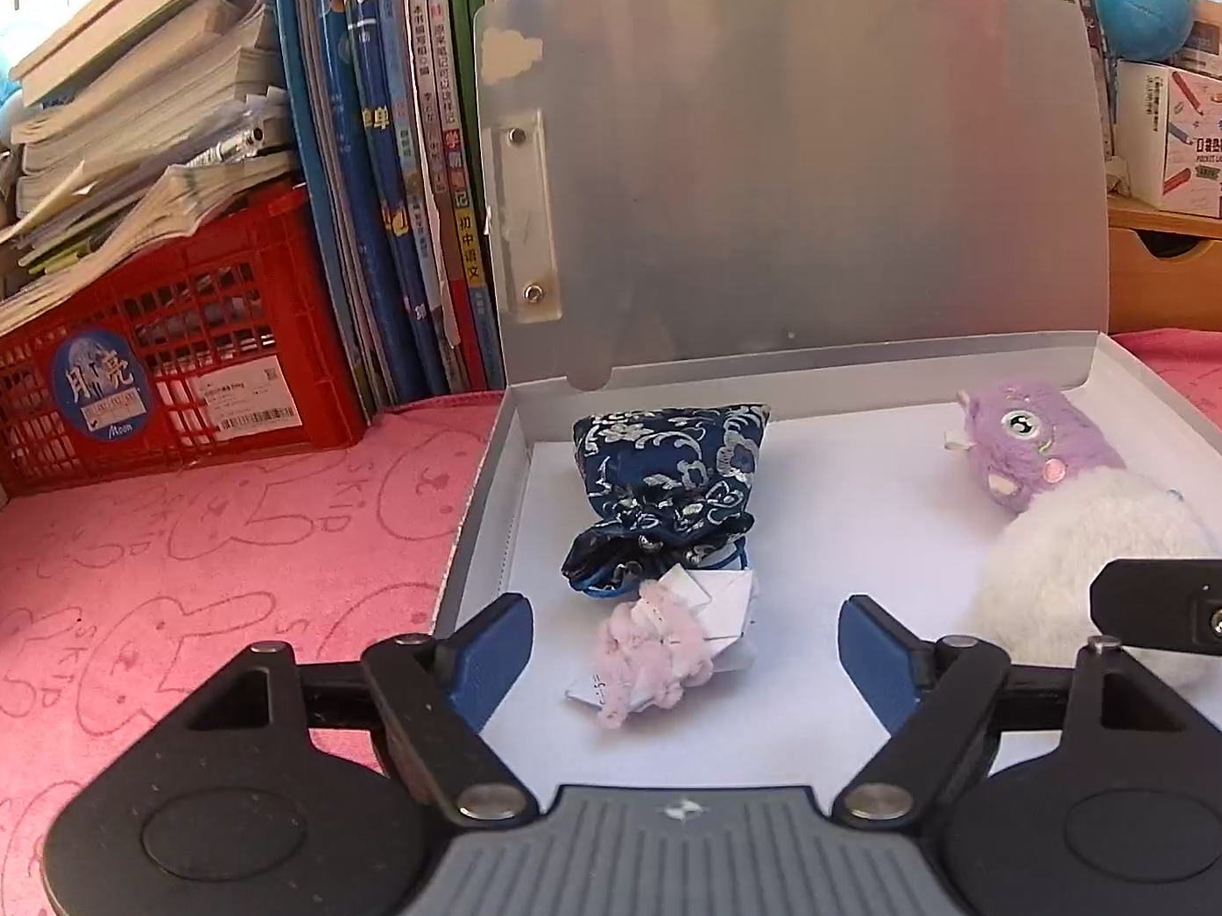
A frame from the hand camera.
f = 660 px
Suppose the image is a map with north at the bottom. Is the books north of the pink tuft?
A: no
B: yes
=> A
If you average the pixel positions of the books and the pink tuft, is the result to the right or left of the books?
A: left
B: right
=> B
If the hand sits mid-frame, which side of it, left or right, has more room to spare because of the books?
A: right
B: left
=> A
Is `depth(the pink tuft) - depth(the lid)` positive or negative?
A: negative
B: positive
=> A
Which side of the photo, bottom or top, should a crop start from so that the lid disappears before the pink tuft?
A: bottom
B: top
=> B
